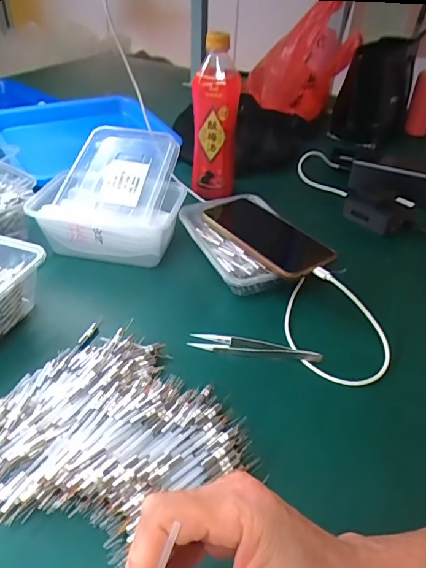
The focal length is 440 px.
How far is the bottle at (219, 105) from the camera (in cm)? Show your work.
Opposite edges: (216, 31), (216, 198)
True size parallel to the image plane ≈ 22.9 cm
Size in the image = 198 - 31 = 167 px
Depth = focal length × true size / size in the image = 440 × 22.9 / 167 = 60.3 cm
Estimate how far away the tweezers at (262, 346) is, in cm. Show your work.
Opposite edges: (187, 342), (322, 359)
True size parallel to the image plane ≈ 13.0 cm
Size in the image = √((322 - 187)² + (359 - 342)²) = 136 px
Depth = focal length × true size / size in the image = 440 × 13.0 / 136 = 42.1 cm
